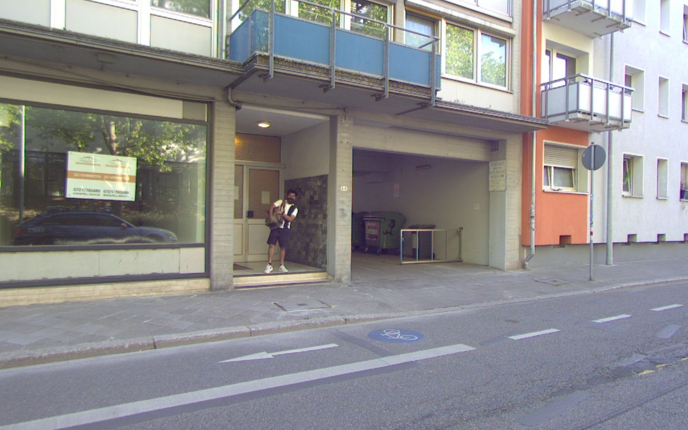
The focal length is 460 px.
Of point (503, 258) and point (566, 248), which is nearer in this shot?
point (503, 258)

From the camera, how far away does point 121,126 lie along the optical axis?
864 cm

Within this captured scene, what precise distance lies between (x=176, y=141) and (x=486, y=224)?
27.4 ft

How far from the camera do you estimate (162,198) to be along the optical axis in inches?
458

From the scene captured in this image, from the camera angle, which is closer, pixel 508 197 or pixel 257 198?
pixel 257 198

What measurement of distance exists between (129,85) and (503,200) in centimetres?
930

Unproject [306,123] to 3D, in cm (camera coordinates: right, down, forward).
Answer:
(-86, -202, 1051)

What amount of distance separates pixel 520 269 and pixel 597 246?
439 cm

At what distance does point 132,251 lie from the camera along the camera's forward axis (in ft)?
24.8

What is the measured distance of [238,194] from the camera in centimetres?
1098

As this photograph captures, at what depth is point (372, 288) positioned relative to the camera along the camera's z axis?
8.98 metres

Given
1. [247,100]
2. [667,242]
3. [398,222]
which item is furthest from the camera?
[667,242]

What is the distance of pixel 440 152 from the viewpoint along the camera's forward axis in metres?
11.9

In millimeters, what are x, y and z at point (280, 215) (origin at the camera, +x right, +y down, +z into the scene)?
(-1287, 16, 9223)

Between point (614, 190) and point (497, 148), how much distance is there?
5.17 metres

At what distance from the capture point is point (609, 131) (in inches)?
575

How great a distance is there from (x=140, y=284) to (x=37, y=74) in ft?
11.5

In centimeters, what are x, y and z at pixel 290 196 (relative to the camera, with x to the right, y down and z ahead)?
(-111, -37, 933)

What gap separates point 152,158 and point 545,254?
38.0 feet

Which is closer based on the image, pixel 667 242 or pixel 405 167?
pixel 405 167

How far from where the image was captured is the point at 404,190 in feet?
52.4

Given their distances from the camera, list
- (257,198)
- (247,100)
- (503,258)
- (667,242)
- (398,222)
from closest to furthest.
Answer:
(247,100), (257,198), (503,258), (398,222), (667,242)

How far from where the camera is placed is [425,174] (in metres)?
15.1
